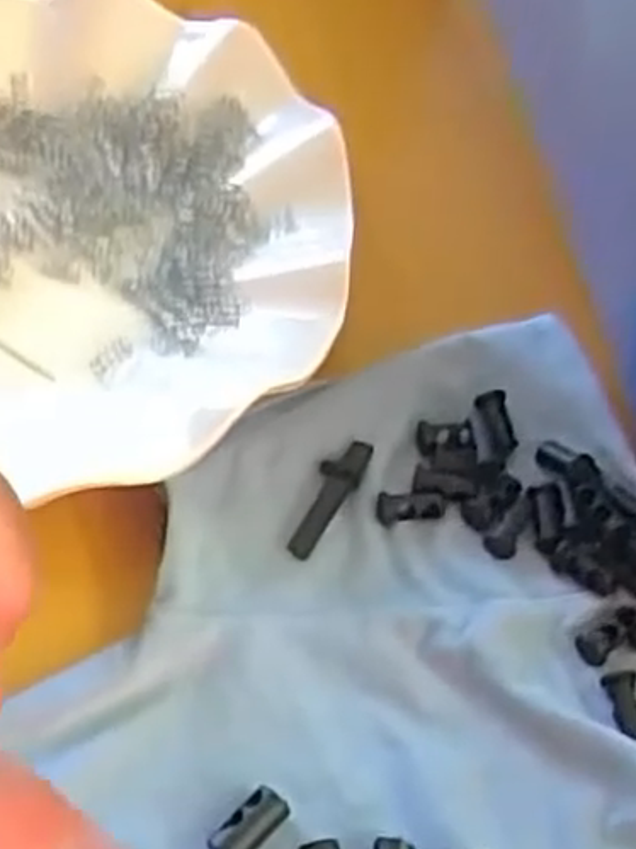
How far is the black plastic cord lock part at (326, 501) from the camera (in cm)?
29.1
